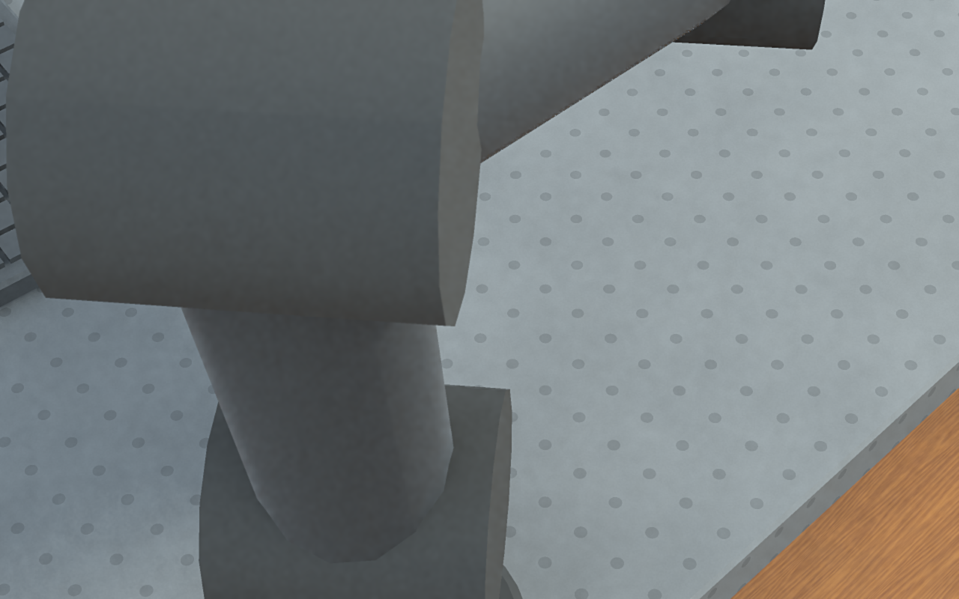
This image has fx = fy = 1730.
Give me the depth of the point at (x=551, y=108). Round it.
about 46 centimeters
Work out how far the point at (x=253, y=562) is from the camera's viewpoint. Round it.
about 54 centimeters
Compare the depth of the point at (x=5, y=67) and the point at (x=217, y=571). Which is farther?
the point at (x=5, y=67)
